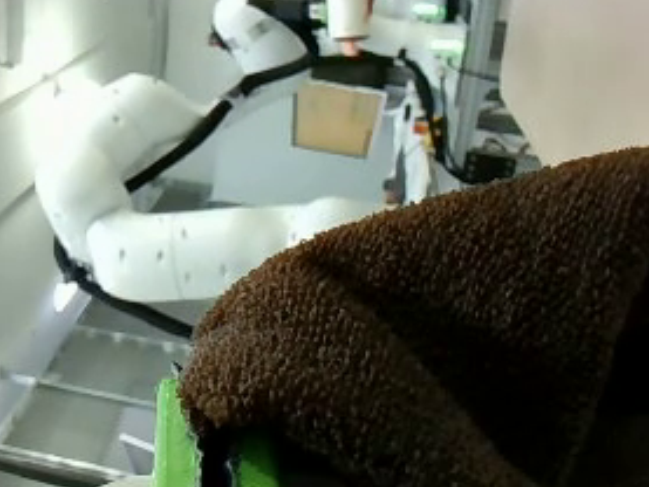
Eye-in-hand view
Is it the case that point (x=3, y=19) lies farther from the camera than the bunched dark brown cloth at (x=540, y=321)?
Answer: yes
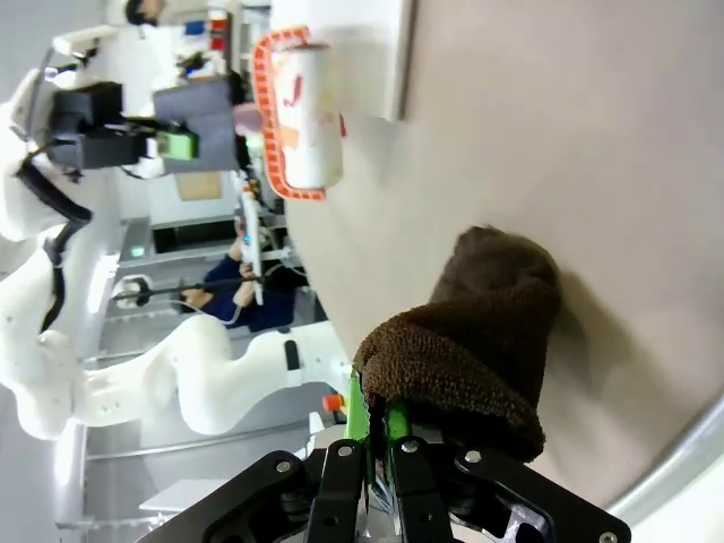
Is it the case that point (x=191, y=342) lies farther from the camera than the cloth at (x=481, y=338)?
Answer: yes
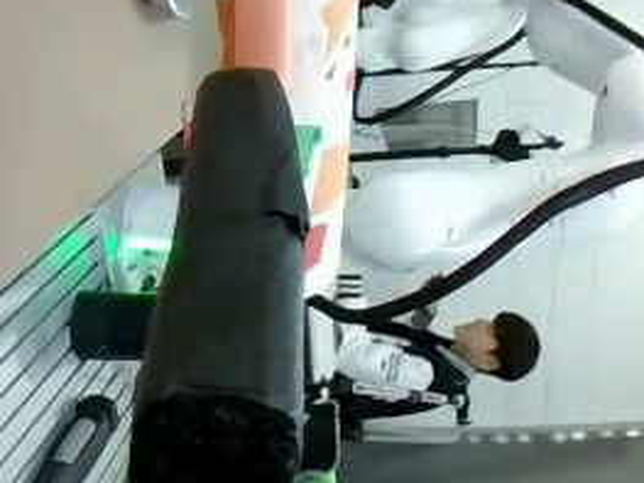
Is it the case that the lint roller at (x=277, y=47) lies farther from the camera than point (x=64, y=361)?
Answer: no
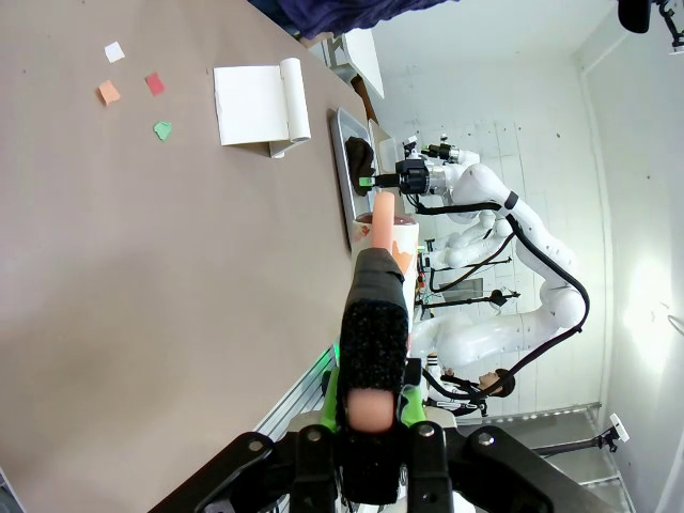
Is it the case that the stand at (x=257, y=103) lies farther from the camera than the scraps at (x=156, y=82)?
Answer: yes
